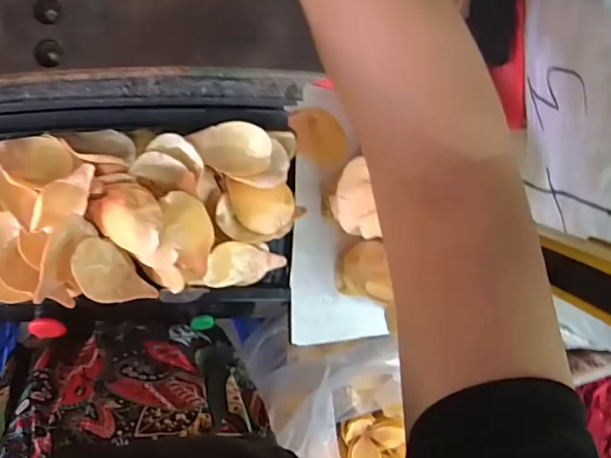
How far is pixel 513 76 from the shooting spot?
21.95 inches

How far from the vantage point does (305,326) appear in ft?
2.002

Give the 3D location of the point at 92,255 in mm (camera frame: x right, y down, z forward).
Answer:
(-190, 22, 442)

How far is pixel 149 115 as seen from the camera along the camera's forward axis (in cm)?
44.2

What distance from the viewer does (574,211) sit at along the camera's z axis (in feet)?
1.635

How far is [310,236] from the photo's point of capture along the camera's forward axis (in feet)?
1.870

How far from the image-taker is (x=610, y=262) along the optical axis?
0.245 m

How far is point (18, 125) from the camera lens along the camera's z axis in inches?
15.99

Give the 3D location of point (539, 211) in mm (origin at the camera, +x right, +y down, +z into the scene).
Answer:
(270, -25, 552)

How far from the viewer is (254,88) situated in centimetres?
41.7

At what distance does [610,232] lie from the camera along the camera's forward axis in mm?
450

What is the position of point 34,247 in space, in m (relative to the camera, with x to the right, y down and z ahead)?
(-0.242, 0.014, 0.428)
